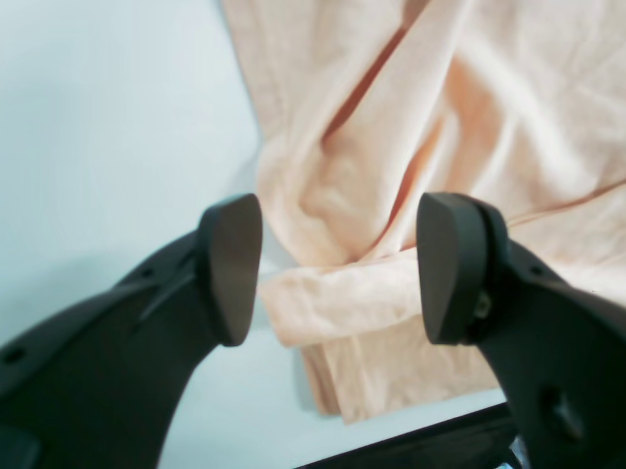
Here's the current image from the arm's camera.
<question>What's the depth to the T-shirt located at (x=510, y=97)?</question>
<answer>Approx. 178 millimeters</answer>
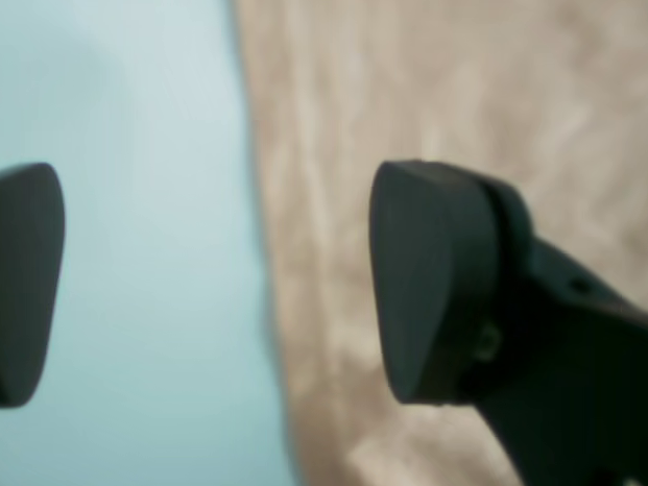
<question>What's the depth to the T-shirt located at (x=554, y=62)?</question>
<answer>Approx. 210 millimeters</answer>
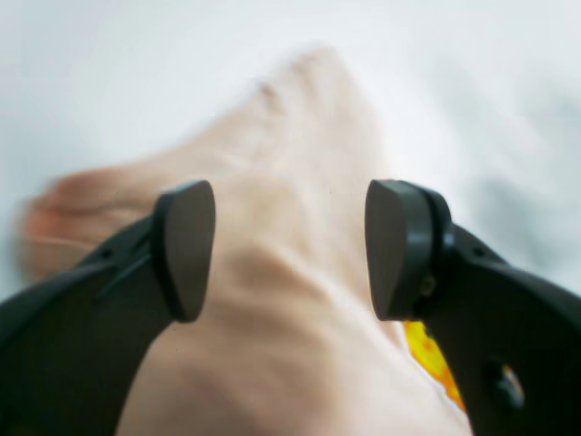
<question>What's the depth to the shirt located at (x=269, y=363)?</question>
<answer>Approx. 187 millimeters</answer>
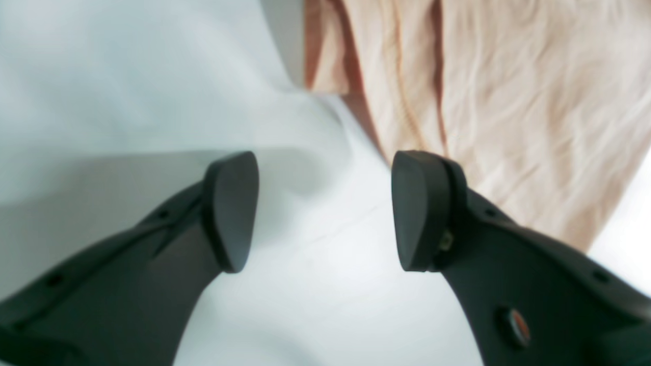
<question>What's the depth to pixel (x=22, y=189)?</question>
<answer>Approx. 93 millimeters</answer>
